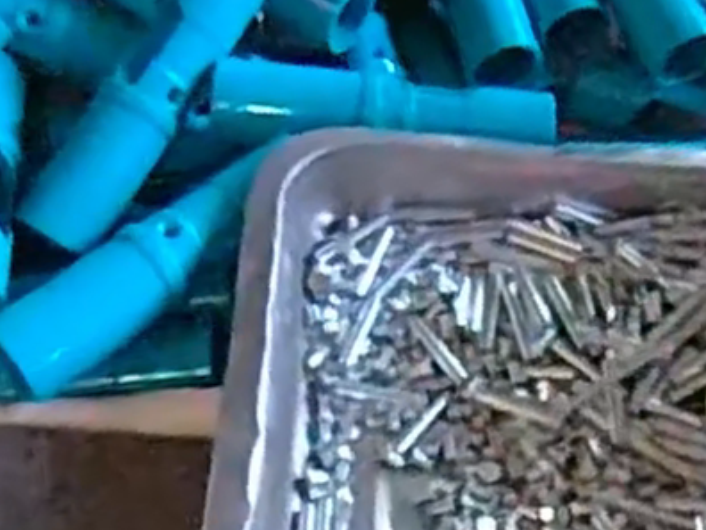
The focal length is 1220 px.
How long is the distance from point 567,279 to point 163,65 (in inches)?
6.46

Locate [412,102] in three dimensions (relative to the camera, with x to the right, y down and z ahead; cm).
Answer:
(2.2, -6.0, 45.1)

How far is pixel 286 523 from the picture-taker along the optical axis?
0.349 m

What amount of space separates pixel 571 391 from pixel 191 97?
0.172 metres

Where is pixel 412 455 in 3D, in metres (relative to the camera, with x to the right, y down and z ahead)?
(0.018, 0.058, 0.368)

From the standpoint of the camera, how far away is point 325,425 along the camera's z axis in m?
0.372

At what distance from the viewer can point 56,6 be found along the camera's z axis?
45.6 cm

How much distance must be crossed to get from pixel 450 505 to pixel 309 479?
42 mm

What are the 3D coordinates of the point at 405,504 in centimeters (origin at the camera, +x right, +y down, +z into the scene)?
(1.6, 7.1, 35.9)

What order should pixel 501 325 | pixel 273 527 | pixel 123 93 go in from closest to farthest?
pixel 273 527 < pixel 501 325 < pixel 123 93

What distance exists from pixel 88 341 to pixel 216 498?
88mm

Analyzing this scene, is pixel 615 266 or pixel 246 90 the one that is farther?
pixel 246 90

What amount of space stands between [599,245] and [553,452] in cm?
7.8

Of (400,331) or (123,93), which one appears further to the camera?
(123,93)

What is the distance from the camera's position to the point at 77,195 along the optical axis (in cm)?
42.2

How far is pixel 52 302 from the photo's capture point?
39.7 cm

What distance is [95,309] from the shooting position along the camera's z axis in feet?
1.313

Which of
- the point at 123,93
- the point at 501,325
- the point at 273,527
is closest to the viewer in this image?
the point at 273,527

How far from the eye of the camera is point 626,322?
38.4 centimetres

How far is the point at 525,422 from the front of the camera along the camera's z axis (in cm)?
37.0

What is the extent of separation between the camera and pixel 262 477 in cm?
34.4

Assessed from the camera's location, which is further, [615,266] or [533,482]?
[615,266]

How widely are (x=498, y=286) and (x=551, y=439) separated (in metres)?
0.058
